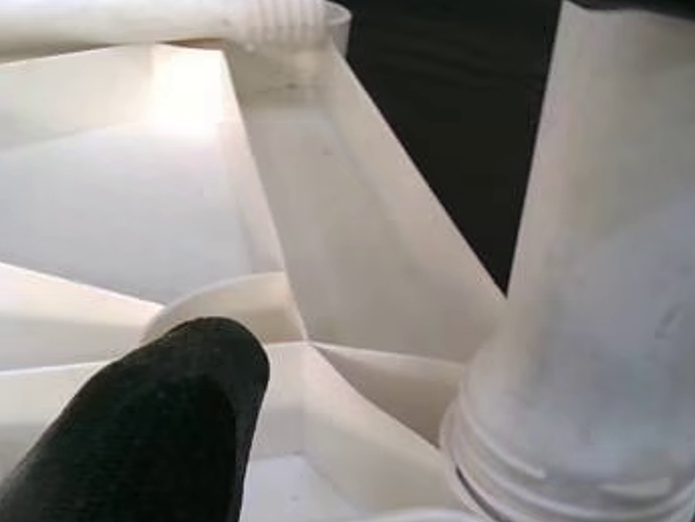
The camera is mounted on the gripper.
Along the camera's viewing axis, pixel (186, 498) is 7.6 centimetres out.
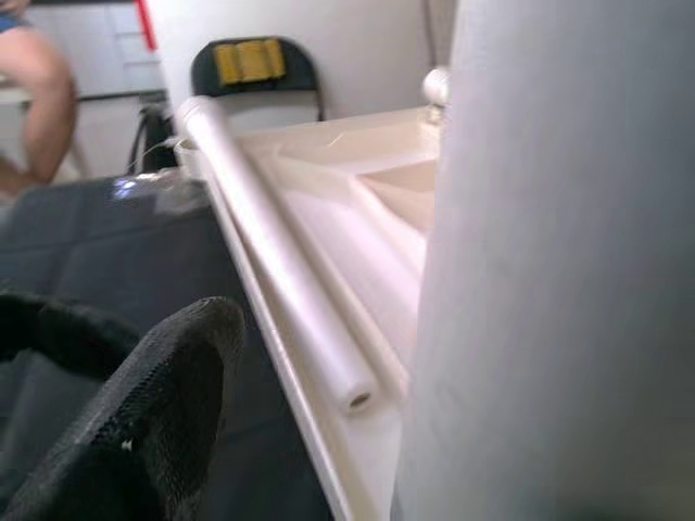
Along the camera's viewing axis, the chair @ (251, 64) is 86.1 centimetres out.
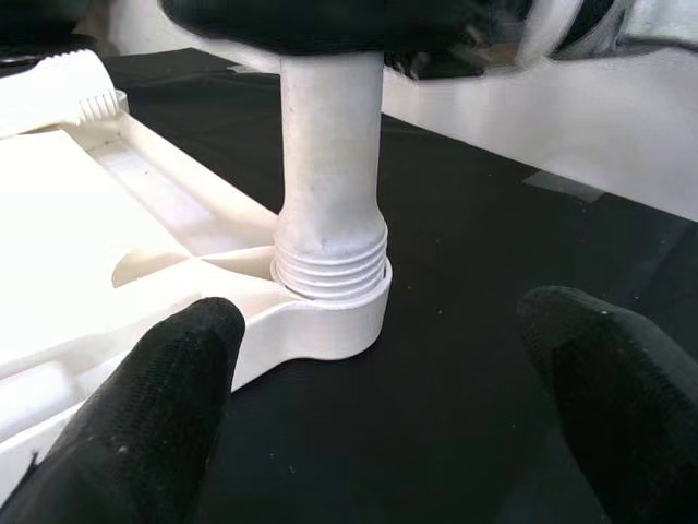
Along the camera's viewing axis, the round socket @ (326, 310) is 21.1 centimetres out.
